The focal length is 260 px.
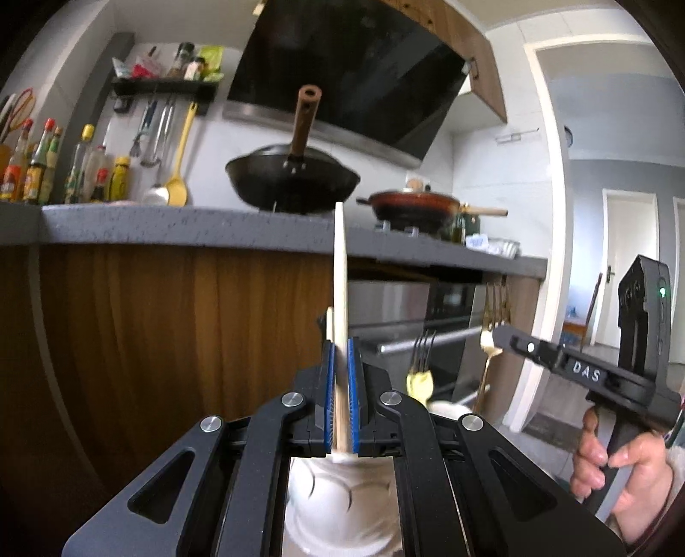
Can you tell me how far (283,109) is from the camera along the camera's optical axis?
0.762 metres

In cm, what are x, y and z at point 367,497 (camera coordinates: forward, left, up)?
(11.4, -1.4, -12.2)

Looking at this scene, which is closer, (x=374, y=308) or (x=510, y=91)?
(x=374, y=308)

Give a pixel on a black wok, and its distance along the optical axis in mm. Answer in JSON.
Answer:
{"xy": [293, 184], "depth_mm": 544}

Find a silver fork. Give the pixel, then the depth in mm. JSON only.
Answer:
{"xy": [422, 347], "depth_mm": 253}

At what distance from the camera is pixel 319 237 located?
0.345 meters

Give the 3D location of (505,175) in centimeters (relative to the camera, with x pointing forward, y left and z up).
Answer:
(107.2, -82.9, 54.5)

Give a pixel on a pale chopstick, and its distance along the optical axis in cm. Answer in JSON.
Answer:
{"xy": [340, 274], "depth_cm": 15.5}

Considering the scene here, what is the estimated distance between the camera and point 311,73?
2.286ft

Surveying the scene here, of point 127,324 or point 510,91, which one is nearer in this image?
point 127,324

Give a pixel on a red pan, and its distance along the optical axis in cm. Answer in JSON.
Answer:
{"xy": [413, 203], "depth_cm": 75.9}

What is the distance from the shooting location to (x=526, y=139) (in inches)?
36.46

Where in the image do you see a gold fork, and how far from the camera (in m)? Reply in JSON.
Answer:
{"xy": [486, 334], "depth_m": 0.200}

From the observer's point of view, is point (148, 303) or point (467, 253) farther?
point (467, 253)

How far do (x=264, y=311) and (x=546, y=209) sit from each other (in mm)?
1229

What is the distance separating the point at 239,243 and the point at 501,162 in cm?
135.9

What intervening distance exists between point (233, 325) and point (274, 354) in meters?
0.076

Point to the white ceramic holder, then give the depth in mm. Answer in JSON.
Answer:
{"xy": [338, 497], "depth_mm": 114}

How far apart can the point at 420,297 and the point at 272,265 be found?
30.2cm

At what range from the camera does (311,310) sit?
388mm

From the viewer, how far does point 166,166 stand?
2.127 feet

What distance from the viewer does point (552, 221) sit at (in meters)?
0.880

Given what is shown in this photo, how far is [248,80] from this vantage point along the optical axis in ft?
2.104
